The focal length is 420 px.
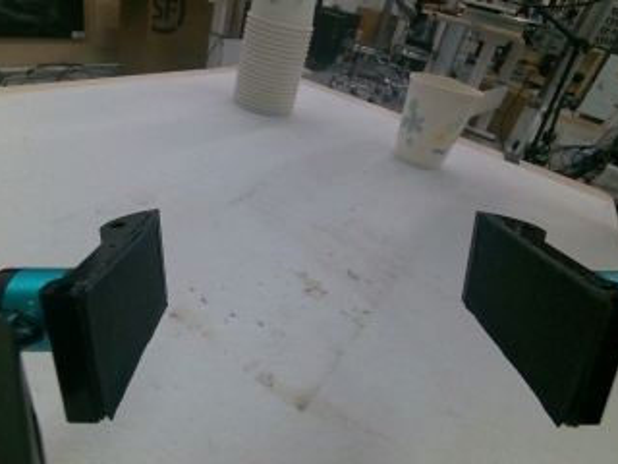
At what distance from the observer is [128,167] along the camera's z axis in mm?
294

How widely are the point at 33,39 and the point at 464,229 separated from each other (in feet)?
8.958

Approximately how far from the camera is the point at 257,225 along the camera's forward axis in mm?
272

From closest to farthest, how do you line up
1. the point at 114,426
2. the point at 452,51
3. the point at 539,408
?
1. the point at 114,426
2. the point at 539,408
3. the point at 452,51

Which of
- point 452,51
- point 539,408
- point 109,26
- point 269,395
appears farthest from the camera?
point 452,51

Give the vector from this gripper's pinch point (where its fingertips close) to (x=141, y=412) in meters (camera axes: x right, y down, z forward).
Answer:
(-0.062, 0.058, 0.033)

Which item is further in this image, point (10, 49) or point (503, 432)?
point (10, 49)

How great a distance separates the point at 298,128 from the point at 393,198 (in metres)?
0.152

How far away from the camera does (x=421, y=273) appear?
273 millimetres

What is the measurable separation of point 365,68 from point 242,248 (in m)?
3.717

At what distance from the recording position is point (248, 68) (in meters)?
0.448

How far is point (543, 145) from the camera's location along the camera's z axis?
178.1 cm

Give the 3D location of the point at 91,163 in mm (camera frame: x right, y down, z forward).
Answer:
(-154, -48, 285)

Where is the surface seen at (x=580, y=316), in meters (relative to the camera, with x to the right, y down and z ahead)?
(0.043, 0.014, 0.070)

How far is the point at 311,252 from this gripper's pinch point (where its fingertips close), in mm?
148

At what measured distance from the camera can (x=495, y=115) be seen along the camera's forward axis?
9.867ft

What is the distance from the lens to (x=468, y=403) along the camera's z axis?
193 mm

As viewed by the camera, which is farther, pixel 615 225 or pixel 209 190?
pixel 615 225

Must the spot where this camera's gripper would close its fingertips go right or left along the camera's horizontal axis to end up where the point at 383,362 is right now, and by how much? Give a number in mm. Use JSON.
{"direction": "right", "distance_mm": 33}

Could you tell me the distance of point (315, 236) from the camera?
278 millimetres

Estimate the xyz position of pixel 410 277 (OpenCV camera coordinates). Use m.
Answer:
(0.063, 0.028, 0.267)

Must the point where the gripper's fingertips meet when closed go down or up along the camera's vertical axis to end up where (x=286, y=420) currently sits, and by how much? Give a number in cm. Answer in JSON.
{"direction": "down", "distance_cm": 6.5}

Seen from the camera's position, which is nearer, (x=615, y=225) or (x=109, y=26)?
(x=615, y=225)

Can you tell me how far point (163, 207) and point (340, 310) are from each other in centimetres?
12.9

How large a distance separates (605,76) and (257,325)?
3205 millimetres

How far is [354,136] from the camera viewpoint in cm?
48.2

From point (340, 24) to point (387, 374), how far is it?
368.3 cm
